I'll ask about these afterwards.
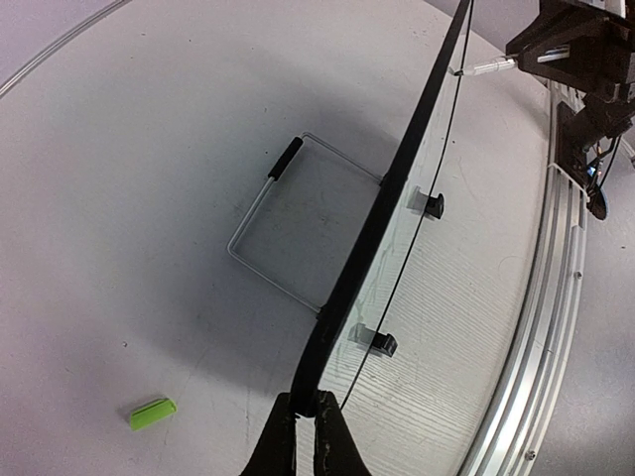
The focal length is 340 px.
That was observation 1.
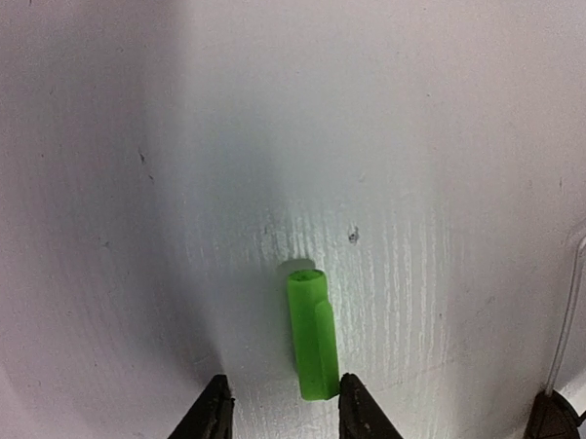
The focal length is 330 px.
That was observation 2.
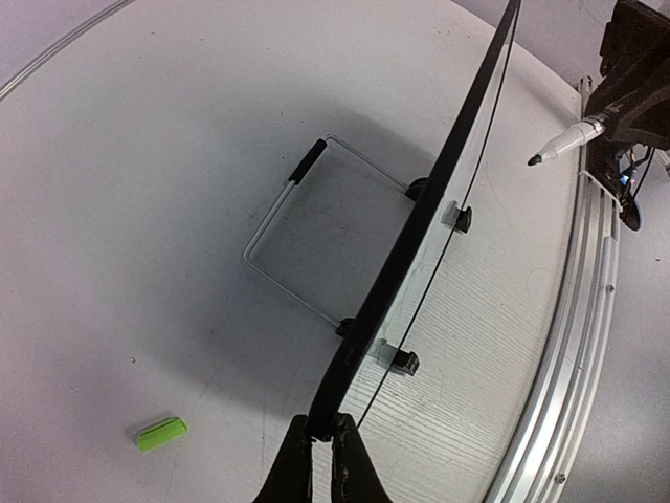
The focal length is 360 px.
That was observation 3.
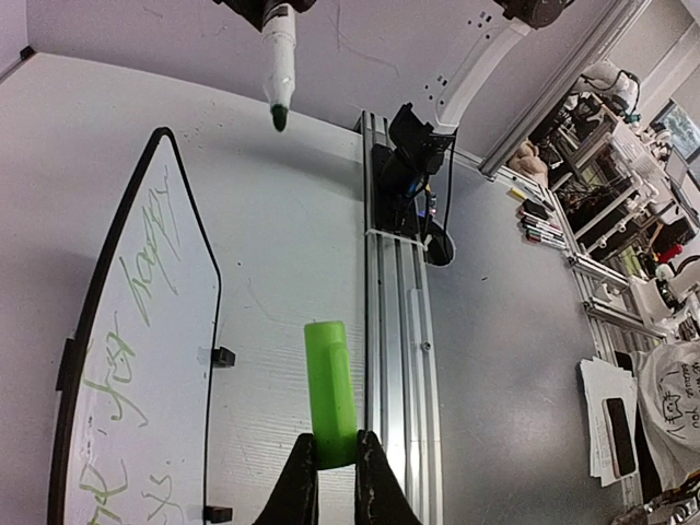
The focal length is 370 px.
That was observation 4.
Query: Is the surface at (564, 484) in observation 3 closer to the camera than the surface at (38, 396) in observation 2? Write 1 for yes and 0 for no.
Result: 0
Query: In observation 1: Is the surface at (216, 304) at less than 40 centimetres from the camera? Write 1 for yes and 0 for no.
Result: 1
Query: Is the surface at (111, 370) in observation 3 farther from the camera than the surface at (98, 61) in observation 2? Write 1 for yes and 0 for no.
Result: 1
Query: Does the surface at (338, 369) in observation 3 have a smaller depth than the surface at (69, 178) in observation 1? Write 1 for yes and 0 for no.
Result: 1
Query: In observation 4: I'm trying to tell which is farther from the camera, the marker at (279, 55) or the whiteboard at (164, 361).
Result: the whiteboard
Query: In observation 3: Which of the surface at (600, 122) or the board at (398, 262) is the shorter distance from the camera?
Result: the board at (398, 262)
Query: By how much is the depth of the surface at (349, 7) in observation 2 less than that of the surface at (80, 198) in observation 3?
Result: 19.7 centimetres
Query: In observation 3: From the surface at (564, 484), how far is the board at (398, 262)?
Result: about 39.5 centimetres
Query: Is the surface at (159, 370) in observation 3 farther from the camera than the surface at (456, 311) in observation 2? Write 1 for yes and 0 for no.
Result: 1
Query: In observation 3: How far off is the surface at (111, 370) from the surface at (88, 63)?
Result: about 36.9 centimetres
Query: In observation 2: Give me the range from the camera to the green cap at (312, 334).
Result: about 8.9 centimetres
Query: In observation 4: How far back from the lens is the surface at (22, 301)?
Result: about 29.7 centimetres
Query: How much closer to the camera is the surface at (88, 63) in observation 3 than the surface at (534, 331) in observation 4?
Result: 22.2 centimetres
